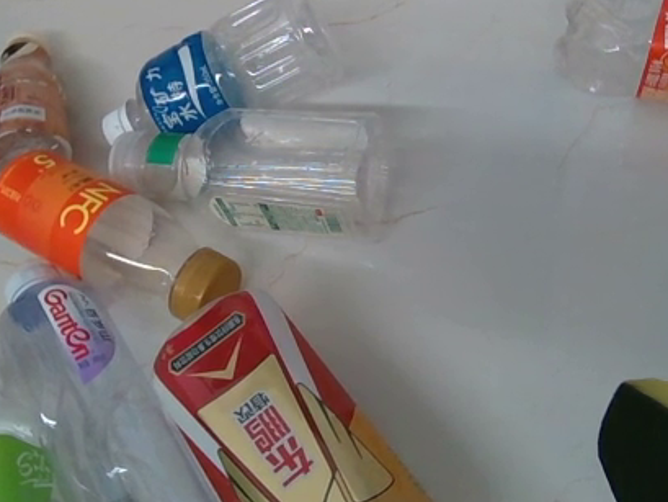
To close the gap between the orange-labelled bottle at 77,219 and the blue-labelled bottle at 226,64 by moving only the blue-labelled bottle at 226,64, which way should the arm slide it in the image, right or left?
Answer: left
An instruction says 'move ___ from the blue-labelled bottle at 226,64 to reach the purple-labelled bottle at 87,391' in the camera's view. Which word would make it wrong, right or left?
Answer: right
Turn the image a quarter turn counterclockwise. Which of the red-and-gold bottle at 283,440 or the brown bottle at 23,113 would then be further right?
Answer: the red-and-gold bottle
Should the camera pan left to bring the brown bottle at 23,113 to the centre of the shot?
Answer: yes
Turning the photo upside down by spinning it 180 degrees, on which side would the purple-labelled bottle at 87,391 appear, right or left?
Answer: right
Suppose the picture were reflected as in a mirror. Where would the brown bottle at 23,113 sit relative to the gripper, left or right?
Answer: right
